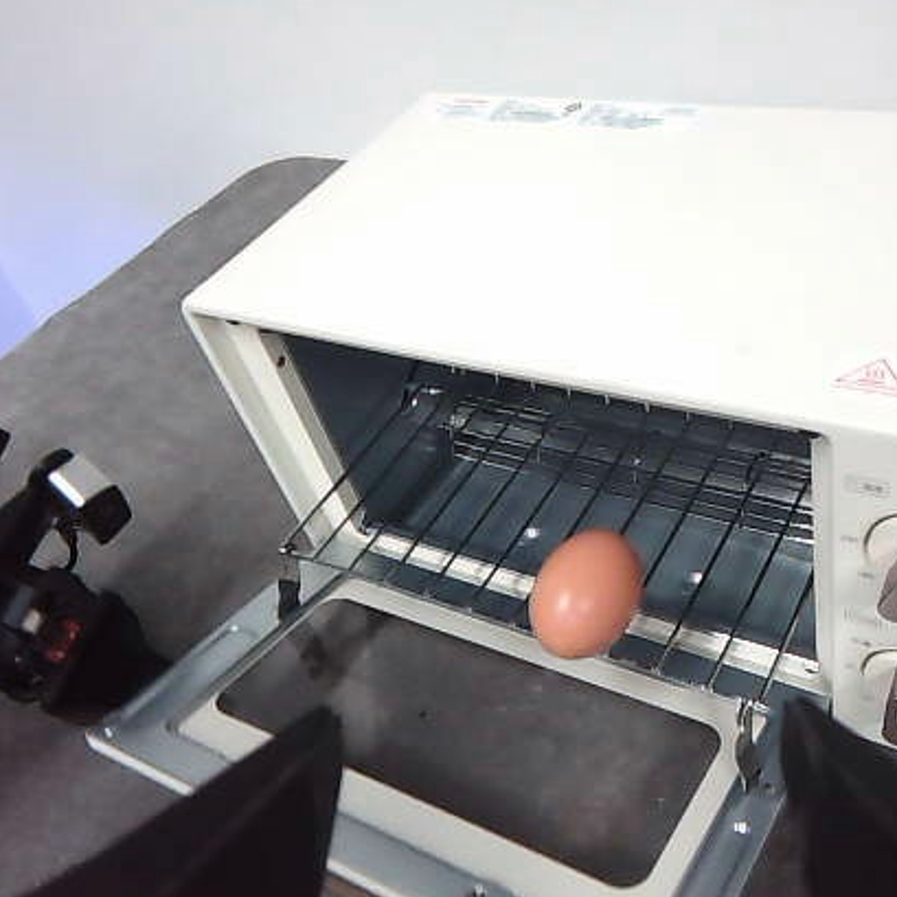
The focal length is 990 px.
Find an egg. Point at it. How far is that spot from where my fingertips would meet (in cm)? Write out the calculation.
Where the fingertips would meet: pixel (566, 734), depth ~ 12.3 cm
Egg: pixel (588, 588), depth ~ 40.2 cm
Ahead = object depth - fingertip depth = 40.2 - 12.3 = 27.9 cm
Right of the fingertips ~ 1.1 cm
Down from the fingertips ~ 0.8 cm
Distance = sqrt(ahead**2 + right**2 + down**2) = sqrt(27.9**2 + 1.1**2 + 0.8**2) = 27.9 cm
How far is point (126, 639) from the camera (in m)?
0.55
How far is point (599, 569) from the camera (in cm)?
40.7
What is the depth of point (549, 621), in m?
0.40
